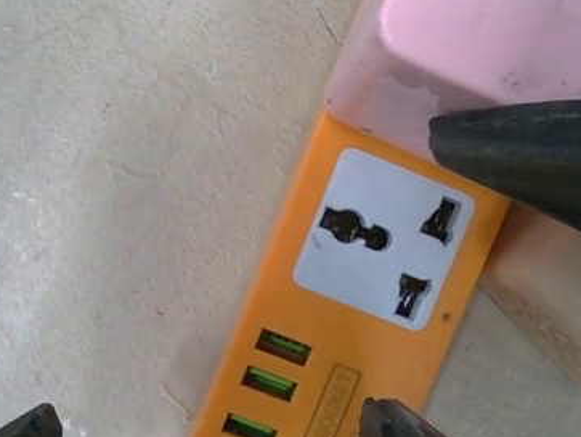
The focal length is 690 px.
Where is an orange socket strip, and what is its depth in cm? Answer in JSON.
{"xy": [363, 289], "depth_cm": 15.9}
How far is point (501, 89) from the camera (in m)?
0.10
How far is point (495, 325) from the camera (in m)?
0.19
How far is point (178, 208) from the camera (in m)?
0.19
